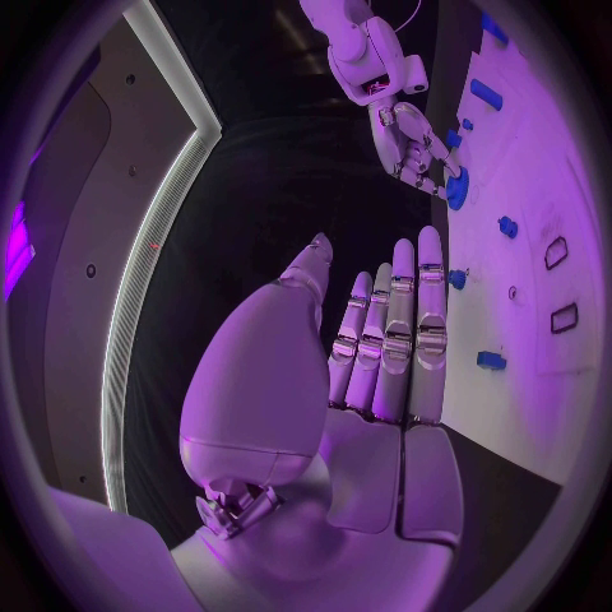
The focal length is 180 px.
Prompt: How much deeper does the point at column 209, row 157 sit in the image than the point at column 348, row 276?
1. 12.3cm 2. 19.2cm 3. 46.5cm 4. 29.9cm
Response: 3

Prompt: Need depth of the point at column 379, row 235 from the camera.
1. 59.1cm 2. 83.9cm 3. 41.7cm 4. 29.4cm
Response: 1

Prompt: Give me the range from the camera to the point at column 258, row 263.
1. 69.8cm 2. 99.6cm
Response: 1

Prompt: What's the camera depth reading for the point at column 307, row 198?
1. 70.2cm 2. 47.6cm 3. 103.6cm 4. 153.0cm
Response: 1

Prompt: Are the camera and the point at column 290, row 196 separated by more than 36cm?
1. Yes 2. No
Response: 1

